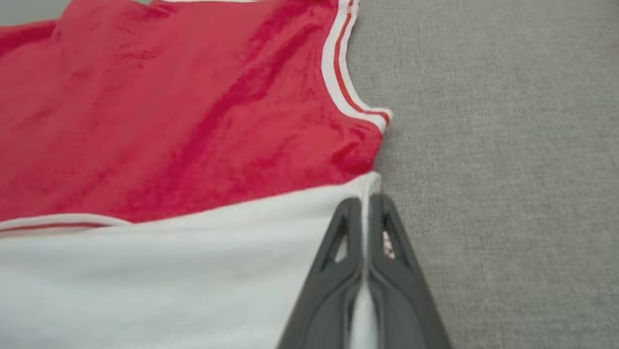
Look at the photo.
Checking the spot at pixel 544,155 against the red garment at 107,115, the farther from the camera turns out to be the red garment at 107,115.
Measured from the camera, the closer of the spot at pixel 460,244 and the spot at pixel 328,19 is the spot at pixel 460,244.
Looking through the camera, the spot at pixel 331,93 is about 0.217 m away.
